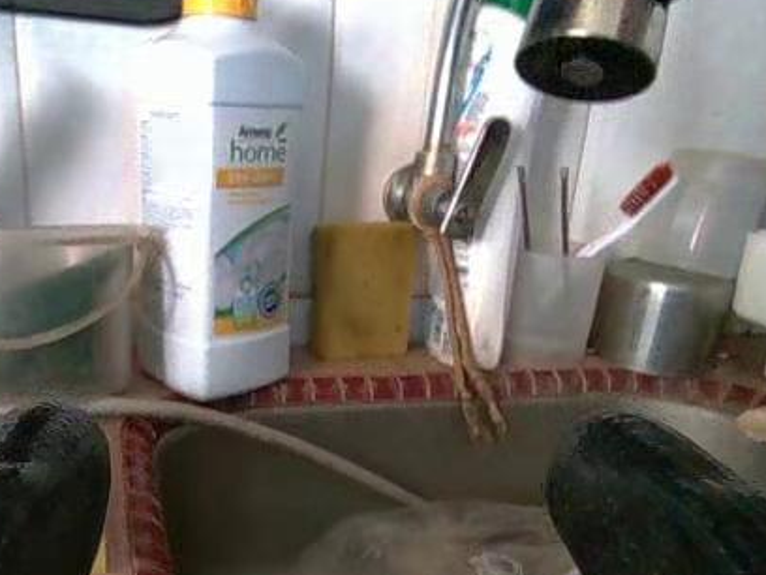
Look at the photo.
The z-distance from the camera to the yellow sponge at (365, 288) is 49.8 centimeters.
To grasp the yellow sponge at (365, 288), the gripper must open about 6.8 centimeters.
